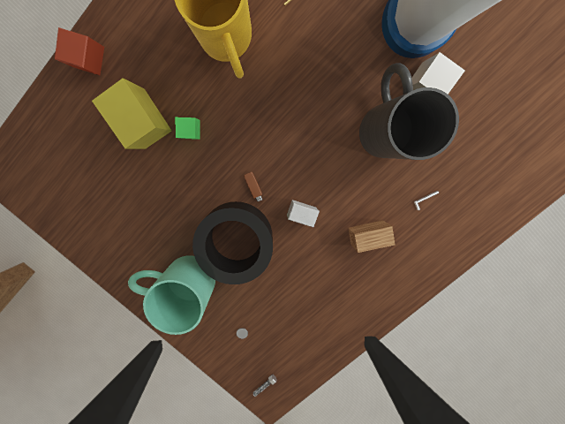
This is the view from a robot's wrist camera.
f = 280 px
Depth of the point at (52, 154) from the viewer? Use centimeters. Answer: 38.1
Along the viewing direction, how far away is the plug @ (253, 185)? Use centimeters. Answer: 40.0
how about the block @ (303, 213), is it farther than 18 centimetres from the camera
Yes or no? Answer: Yes.
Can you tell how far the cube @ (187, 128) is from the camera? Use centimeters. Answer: 35.9
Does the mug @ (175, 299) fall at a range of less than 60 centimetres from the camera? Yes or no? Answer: Yes.
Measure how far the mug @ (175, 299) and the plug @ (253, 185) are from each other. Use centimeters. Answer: 21.8
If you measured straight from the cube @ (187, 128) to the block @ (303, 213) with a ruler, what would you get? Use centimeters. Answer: 19.3
